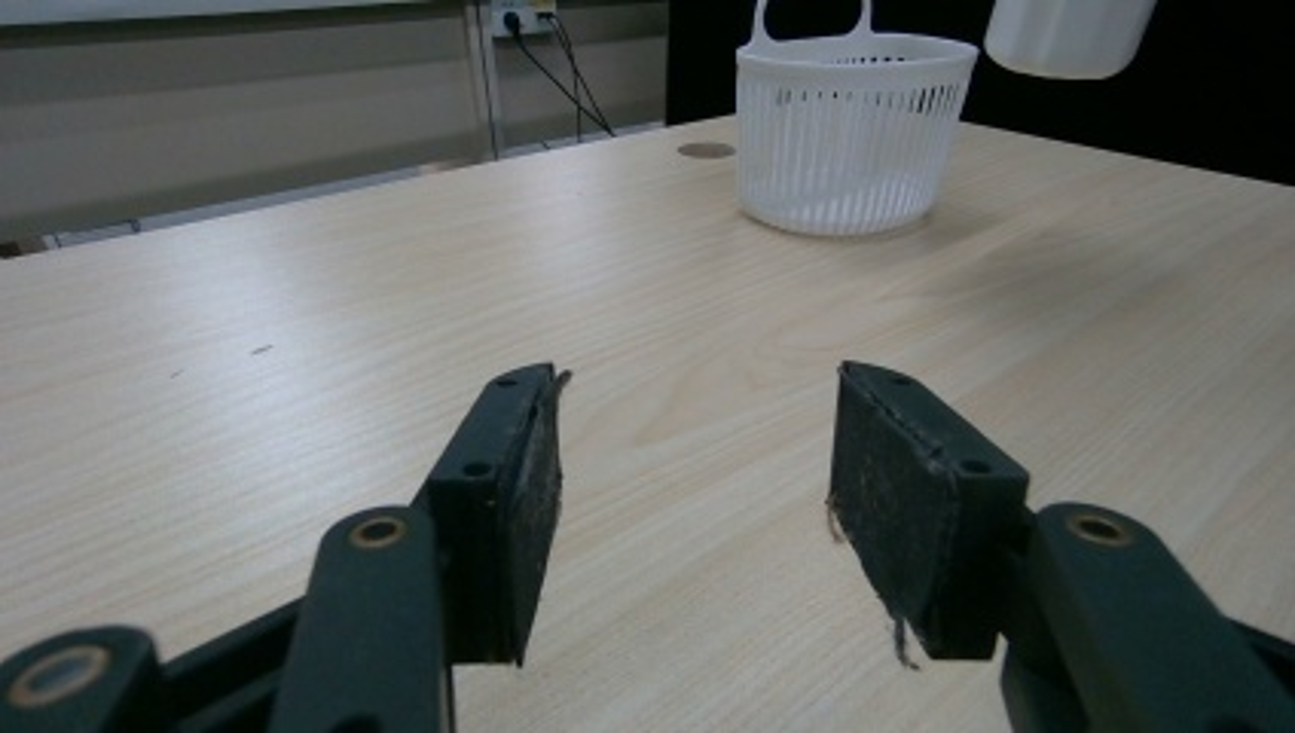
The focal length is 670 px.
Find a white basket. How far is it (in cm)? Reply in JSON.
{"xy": [850, 99], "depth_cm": 33.6}
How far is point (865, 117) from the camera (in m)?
0.34
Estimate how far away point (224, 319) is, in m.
0.31
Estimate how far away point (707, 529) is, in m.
0.20
